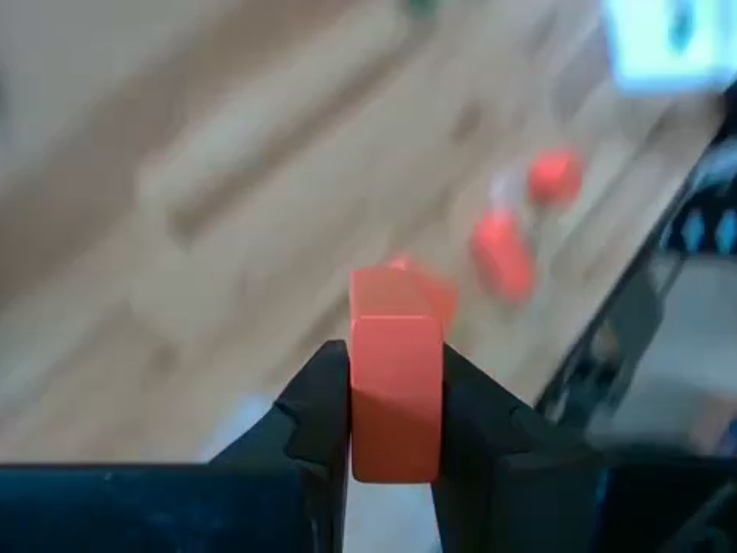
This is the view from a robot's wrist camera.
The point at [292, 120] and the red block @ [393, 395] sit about 24.1cm from each other.
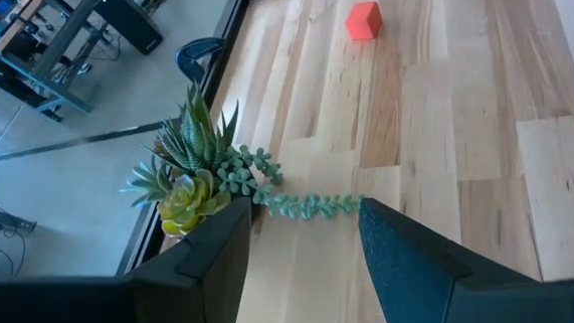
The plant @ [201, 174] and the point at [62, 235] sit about 256.8cm from each other.
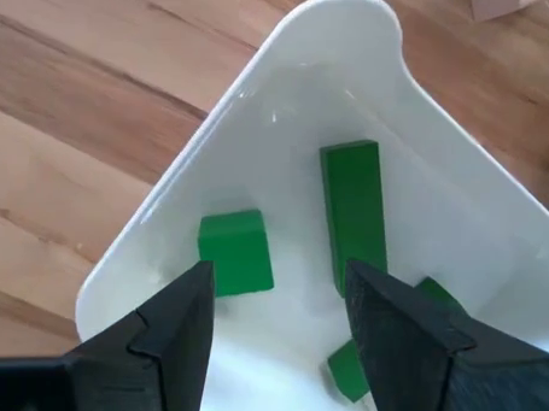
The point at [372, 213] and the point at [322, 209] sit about 2.6cm from each other.
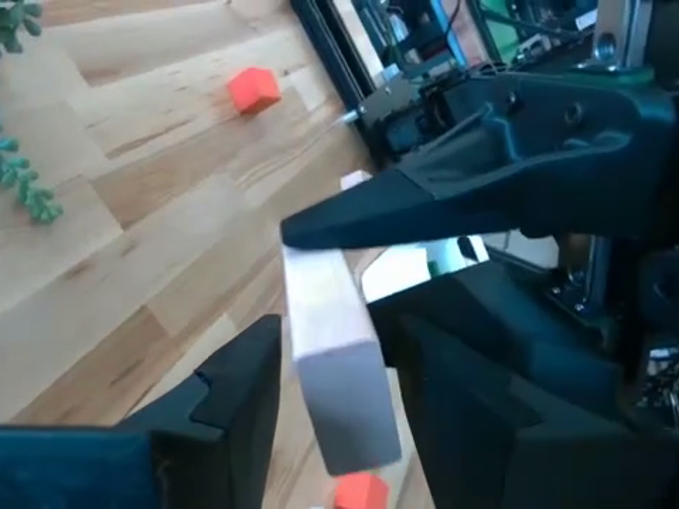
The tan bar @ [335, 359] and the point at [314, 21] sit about 55.9cm from each other.
